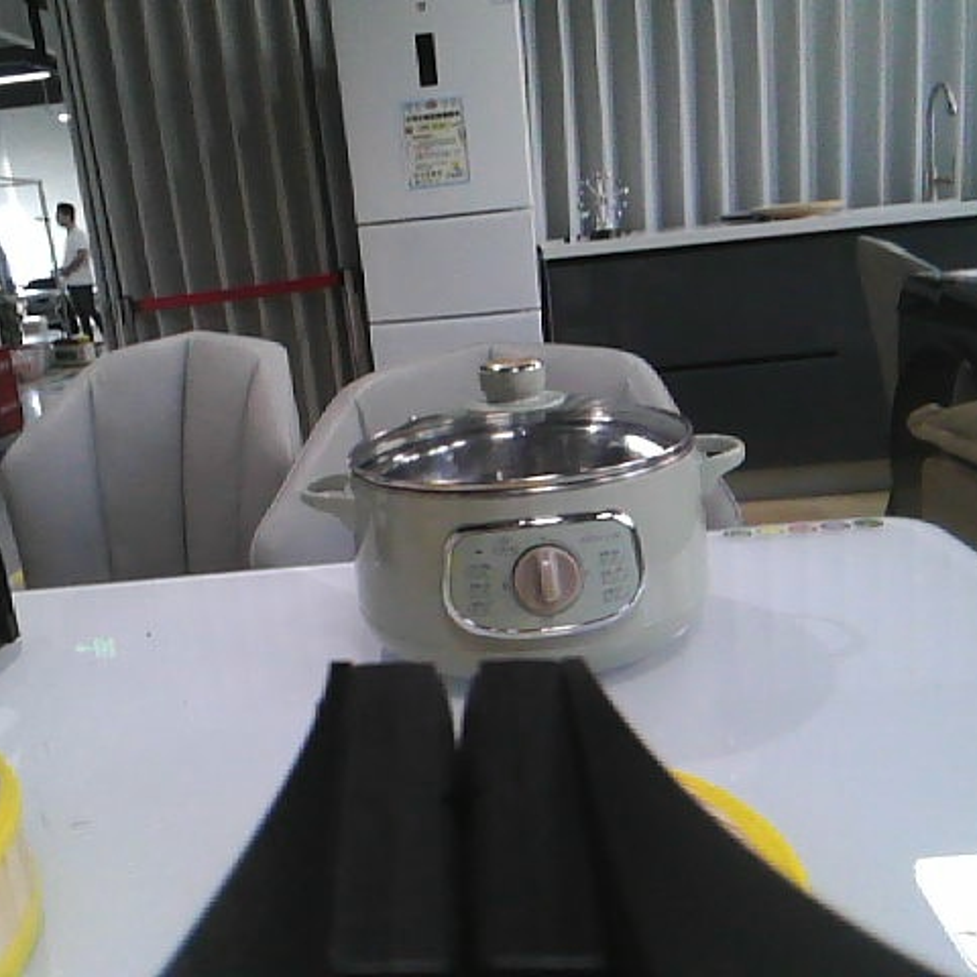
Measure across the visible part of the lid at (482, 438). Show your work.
Physical span ~ 23.1 cm
Edges: (358, 446), (691, 426)
Span in the image = sqrt((691 - 358)**2 + (446 - 426)**2) = 334 px
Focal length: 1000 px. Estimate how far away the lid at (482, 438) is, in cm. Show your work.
Depth = focal length * physical span / span in the image = 1000 * 23.1 / 334 = 69.2 cm
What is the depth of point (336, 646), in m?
0.743
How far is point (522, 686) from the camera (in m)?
0.107
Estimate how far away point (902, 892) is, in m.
0.431
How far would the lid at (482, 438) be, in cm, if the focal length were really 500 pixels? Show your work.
Depth = focal length * physical span / span in the image = 500 * 23.1 / 334 = 34.6 cm
